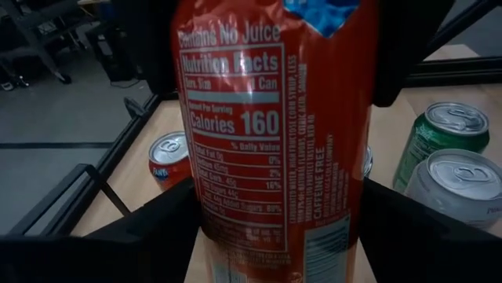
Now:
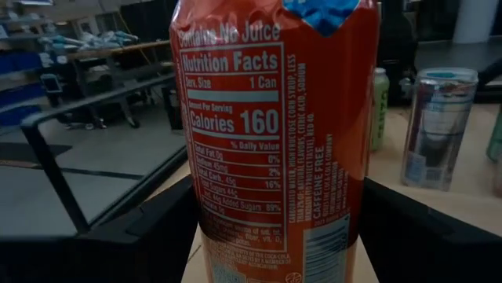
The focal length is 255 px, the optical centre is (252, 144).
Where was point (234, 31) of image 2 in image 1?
moved
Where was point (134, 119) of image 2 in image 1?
[62, 74]
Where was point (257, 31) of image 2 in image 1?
moved
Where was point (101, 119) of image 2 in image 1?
[20, 76]
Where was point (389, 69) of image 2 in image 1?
hidden
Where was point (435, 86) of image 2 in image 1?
hidden
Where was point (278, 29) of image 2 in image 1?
moved
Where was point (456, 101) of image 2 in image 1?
hidden
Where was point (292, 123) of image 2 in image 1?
moved
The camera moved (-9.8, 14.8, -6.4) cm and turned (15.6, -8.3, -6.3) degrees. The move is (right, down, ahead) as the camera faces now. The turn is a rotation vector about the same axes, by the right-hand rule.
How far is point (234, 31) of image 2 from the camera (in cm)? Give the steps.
Match in image 1: it moved, so can't triangulate
Estimated depth ≈ 6.2 cm
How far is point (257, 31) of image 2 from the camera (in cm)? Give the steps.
Match in image 1: it moved, so can't triangulate
Estimated depth ≈ 6.1 cm
